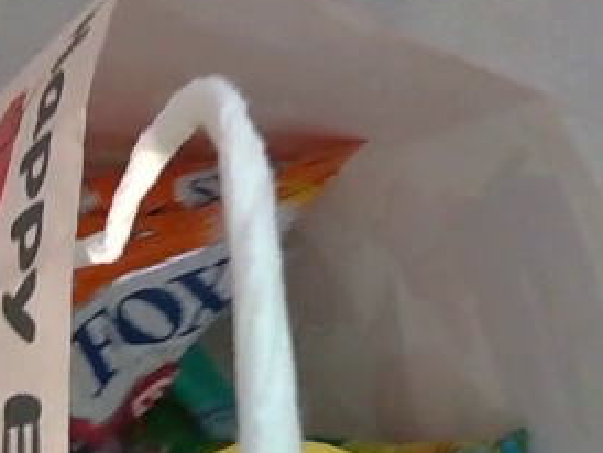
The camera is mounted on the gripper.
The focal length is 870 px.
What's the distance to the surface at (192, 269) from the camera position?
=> 0.254 metres
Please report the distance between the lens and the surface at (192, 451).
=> 0.304 metres
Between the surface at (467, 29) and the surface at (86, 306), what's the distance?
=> 0.396 metres
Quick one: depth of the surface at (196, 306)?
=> 0.258 metres
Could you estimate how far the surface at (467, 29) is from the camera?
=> 0.565 metres
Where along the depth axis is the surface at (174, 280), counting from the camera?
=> 0.253 metres
